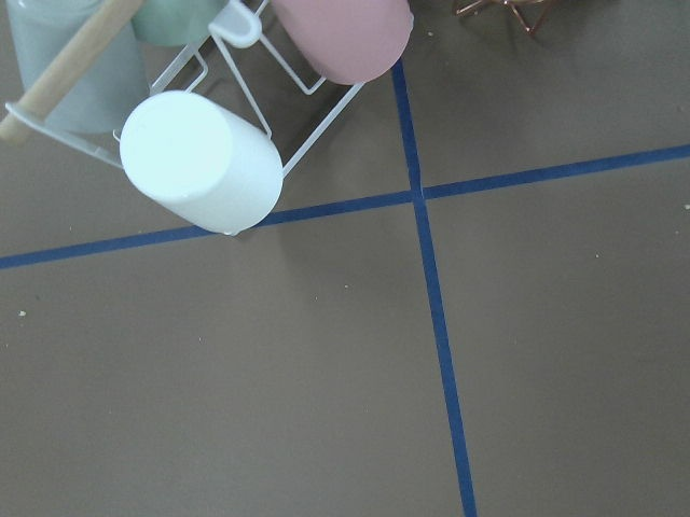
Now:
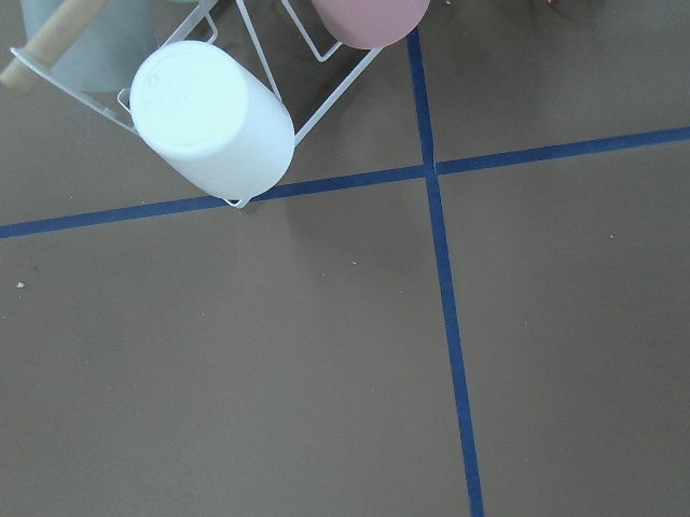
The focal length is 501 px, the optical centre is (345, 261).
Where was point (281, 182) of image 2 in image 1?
[273, 211]
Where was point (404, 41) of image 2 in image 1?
[388, 73]
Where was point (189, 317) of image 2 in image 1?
[186, 343]
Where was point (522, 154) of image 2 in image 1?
[506, 178]
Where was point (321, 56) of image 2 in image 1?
[308, 89]
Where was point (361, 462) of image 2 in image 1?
[357, 482]
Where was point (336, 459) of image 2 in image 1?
[332, 480]
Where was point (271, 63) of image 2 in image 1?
[258, 97]
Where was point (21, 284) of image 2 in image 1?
[22, 313]
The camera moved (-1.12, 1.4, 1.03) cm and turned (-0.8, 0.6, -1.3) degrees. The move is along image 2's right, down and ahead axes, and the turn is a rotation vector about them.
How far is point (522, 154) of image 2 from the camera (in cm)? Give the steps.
In image 1: (506, 178)
Lens distortion: small
Corrected for the turn = (506, 178) rotated by (0.8, -0.6, 1.3) degrees = (503, 175)
Parallax in y = 175 − 154 = 21 px
Pixels from centre = 175 − 261 = -86 px
Depth = (focal length × move down − pixels from centre × move ahead) ÷ parallax = (501 × 1.4 − (-86) × 1.03) ÷ 21 = (701.4 − (-88.58)) ÷ 21 = 789.98 ÷ 21 = 37.6 cm
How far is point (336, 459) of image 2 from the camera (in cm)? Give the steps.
In image 1: (332, 480)
Lens distortion: small
Corrected for the turn = (332, 480) rotated by (0.8, -0.6, 1.3) degrees = (322, 471)
Parallax in x = 322 − 336 = -14 px
Pixels from centre = 322 − 345 = -23 px
Depth = (focal length × move right − pixels from centre × move ahead) ÷ parallax = (501 × (-1.12) − (-23) × 1.03) ÷ (-14) = (-561.12 − (-23.69)) ÷ (-14) = -537.43 ÷ (-14) = 38.4 cm
